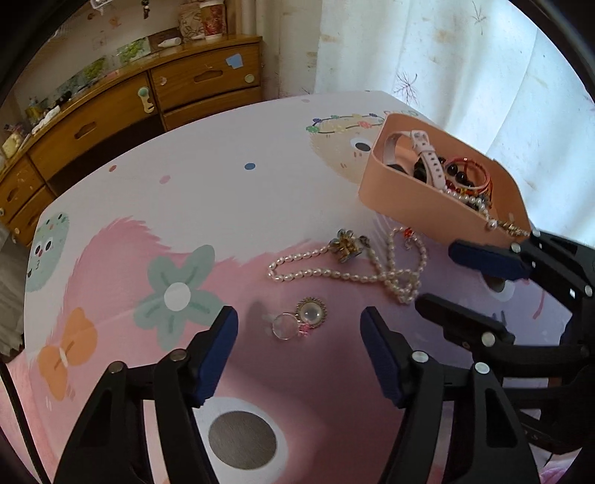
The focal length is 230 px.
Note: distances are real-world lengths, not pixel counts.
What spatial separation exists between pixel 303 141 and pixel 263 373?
0.225 metres

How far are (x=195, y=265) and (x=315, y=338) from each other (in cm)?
9.7

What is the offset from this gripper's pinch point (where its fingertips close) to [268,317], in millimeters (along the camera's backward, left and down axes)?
(-8, 17, 5)

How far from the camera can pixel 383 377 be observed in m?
0.076

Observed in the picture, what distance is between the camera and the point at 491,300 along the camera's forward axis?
0.146 metres

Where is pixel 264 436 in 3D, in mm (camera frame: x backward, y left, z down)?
(-101, 19, 107)

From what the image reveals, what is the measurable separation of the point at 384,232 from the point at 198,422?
19.1 centimetres

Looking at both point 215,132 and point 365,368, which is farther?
point 215,132

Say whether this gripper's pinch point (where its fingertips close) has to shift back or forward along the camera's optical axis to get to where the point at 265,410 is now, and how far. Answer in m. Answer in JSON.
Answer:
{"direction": "back", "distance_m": 0.021}

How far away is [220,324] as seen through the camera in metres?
0.094

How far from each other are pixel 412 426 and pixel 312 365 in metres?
0.088

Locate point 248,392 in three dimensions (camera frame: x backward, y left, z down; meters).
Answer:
(-0.114, 0.028, 0.082)

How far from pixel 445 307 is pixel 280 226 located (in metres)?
0.126

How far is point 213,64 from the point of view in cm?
46.4

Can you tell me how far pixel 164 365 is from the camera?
0.064 meters

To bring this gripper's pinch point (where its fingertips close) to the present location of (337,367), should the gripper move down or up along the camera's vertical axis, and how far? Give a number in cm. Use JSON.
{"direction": "down", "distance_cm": 3.4}

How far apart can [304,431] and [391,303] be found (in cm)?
10.0

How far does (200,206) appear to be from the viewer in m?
0.181

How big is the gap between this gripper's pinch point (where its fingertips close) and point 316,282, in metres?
0.029

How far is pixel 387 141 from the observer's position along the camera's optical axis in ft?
0.617

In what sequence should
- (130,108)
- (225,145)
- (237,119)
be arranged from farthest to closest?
(130,108), (237,119), (225,145)

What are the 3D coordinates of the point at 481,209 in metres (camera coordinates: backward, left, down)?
(-0.175, -0.189, -0.044)

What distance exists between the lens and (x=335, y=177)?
0.204 metres

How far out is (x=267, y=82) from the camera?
0.595 meters

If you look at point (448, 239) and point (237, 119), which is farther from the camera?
point (237, 119)

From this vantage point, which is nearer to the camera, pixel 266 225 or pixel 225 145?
pixel 266 225

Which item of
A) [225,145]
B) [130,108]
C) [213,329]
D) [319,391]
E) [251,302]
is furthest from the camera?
[130,108]
